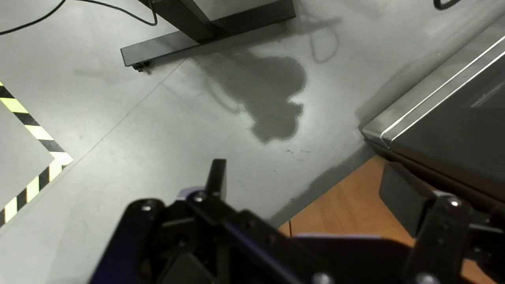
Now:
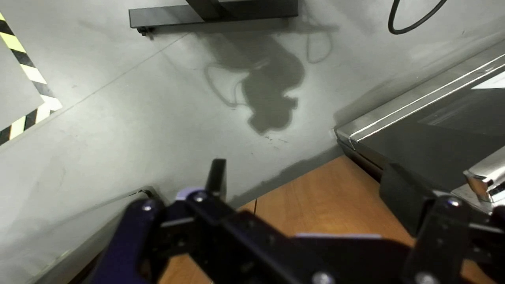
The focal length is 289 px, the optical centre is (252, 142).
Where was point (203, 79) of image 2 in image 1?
[209, 103]
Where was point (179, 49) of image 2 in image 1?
[179, 78]
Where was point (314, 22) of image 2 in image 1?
[314, 19]
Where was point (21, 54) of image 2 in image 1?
[24, 115]
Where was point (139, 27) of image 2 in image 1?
[134, 64]
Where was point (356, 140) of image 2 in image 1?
[391, 139]
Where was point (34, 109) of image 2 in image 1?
[46, 167]
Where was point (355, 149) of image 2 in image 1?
[389, 148]
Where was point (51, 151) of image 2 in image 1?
[70, 207]
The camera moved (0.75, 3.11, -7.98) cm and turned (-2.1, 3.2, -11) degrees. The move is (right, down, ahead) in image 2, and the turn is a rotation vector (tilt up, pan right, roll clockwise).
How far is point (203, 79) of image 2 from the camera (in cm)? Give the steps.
Same point in image 1: (209, 103)
Lens distortion: small
Without the rotation = (209, 103) rotated by (2.1, -3.2, 11) degrees = (202, 83)
Parallax in y = 83 - 79 = 4 px, too small to triangulate
Depth ≈ 114.6 cm
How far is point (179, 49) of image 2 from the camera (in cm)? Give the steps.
Same point in image 1: (179, 78)
Lens distortion: small
Without the rotation = (179, 78) rotated by (2.1, -3.2, 11) degrees = (176, 51)
Parallax in x = 176 - 179 = -3 px, too small to triangulate
Depth ≈ 113.4 cm
